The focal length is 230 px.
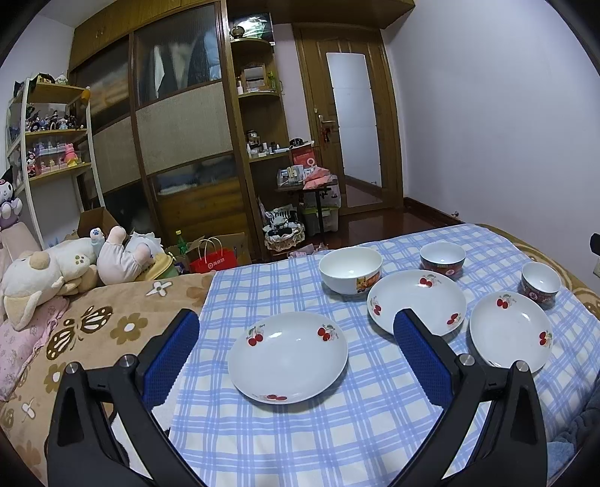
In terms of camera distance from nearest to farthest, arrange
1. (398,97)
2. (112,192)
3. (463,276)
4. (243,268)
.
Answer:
1. (463,276)
2. (243,268)
3. (112,192)
4. (398,97)

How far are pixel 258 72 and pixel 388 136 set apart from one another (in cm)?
138.3

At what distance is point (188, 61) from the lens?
41.43 inches

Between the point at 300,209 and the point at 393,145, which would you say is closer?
the point at 300,209

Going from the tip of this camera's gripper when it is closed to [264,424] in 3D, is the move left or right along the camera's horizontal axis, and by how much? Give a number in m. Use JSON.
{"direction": "left", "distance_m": 0.042}

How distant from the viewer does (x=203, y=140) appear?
1.27m

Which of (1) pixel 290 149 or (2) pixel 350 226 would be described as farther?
(2) pixel 350 226

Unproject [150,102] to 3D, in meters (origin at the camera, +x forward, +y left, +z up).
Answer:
(1.095, 0.980, 0.947)

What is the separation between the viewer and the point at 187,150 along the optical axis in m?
1.28

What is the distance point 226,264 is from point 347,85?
6.272ft

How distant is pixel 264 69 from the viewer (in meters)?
1.30

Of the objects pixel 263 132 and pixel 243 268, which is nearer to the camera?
pixel 243 268

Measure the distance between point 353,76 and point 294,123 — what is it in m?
0.79

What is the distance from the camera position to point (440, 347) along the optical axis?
0.229 feet

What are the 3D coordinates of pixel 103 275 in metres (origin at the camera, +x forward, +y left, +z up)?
(0.630, 0.722, -0.116)

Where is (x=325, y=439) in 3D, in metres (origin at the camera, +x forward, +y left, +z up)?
(0.203, -0.035, -0.238)

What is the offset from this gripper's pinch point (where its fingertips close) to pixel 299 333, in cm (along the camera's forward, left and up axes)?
(25.5, -0.5, -12.3)

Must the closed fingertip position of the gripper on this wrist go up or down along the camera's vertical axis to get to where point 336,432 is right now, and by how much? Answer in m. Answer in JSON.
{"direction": "down", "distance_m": 0.197}

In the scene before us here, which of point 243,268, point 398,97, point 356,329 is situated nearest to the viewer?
point 356,329

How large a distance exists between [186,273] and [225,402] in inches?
36.73

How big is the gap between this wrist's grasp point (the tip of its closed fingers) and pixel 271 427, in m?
0.23

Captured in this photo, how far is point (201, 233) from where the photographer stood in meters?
1.54

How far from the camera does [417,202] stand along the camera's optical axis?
206.9 cm

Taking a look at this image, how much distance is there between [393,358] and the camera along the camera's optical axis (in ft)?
0.97

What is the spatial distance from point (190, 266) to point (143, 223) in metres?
0.81

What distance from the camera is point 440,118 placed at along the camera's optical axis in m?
1.40

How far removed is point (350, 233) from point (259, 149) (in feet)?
3.23
